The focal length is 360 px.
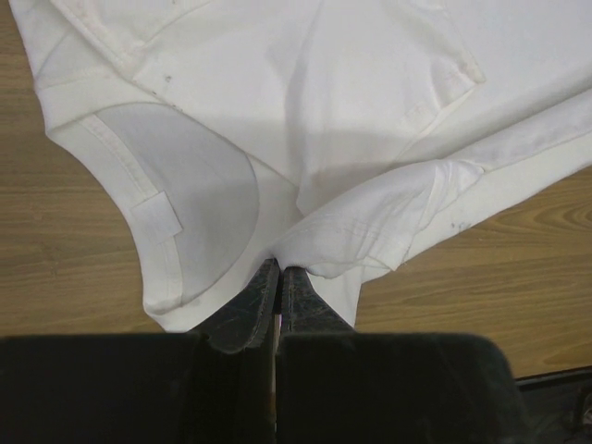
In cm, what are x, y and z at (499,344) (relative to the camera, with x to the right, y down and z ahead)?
(21.3, 12.4, 37.9)

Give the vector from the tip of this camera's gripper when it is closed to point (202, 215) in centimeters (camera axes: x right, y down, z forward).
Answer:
(-6.2, -2.5, 10.6)

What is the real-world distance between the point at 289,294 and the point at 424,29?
248 mm

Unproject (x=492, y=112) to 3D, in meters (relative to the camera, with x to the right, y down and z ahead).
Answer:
(0.161, -0.096, 0.298)

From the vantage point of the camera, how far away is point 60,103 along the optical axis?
218mm

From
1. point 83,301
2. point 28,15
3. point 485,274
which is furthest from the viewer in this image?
point 485,274

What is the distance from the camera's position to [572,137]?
308mm

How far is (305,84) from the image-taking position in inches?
9.93

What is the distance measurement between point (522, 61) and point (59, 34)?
0.336 metres

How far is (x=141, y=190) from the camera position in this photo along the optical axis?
249mm

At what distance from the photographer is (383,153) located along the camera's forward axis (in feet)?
0.918

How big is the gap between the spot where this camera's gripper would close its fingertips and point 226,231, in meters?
0.121

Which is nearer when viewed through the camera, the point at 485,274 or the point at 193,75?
the point at 193,75

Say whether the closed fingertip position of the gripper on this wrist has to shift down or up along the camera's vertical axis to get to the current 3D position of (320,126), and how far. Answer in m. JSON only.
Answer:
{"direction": "up", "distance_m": 0.089}

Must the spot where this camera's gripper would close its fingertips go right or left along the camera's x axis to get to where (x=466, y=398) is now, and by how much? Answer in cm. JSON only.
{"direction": "right", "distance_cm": 2.0}

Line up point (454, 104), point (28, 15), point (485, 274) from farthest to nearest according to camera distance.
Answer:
point (485, 274), point (454, 104), point (28, 15)

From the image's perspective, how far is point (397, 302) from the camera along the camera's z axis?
33.1 centimetres

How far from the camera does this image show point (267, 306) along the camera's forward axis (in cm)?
9.4

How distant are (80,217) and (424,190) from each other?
0.245m

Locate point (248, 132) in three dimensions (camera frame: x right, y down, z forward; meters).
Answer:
(-0.035, -0.066, 0.252)

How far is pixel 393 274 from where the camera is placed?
12.67 inches

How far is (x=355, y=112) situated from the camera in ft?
0.867

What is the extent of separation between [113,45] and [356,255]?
0.200 metres

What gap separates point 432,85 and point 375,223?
11.7 cm

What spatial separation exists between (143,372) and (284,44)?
0.827 ft

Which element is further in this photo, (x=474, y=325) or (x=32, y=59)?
(x=474, y=325)
